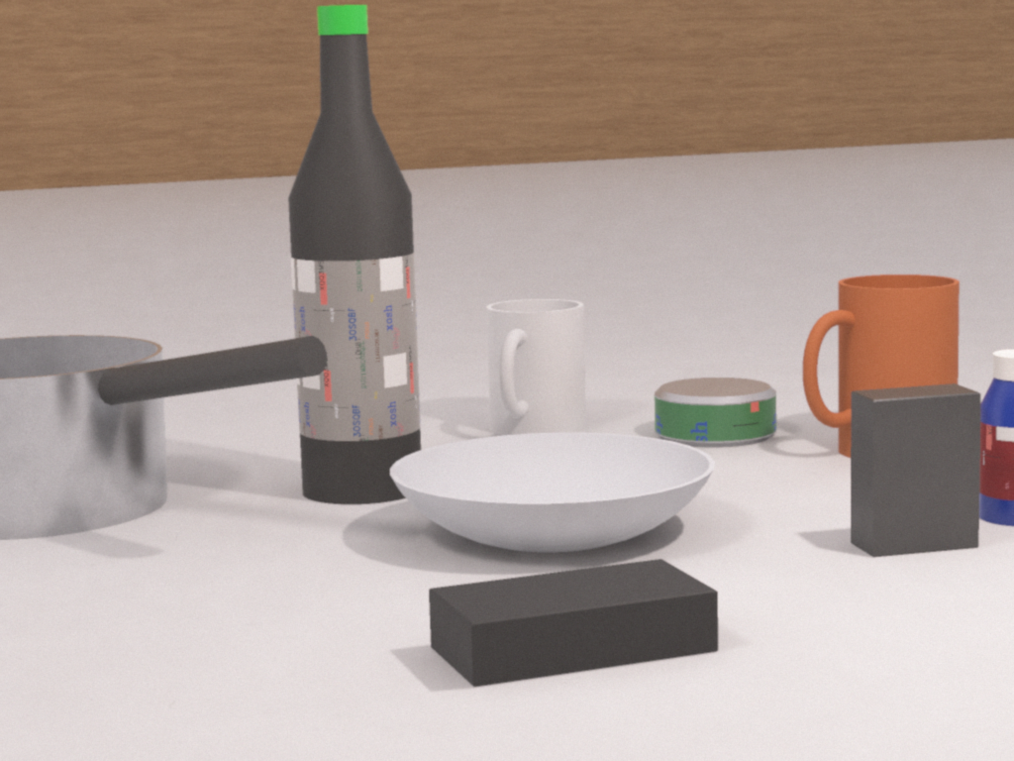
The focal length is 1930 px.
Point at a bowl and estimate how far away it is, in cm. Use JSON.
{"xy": [553, 481], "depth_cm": 116.7}
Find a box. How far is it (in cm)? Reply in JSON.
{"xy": [915, 469], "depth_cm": 102.9}
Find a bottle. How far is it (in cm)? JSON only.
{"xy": [354, 283], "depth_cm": 116.1}
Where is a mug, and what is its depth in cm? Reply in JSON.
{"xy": [885, 341], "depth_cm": 124.2}
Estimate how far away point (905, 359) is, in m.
1.241
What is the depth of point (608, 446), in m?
1.172
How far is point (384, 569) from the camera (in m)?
1.037
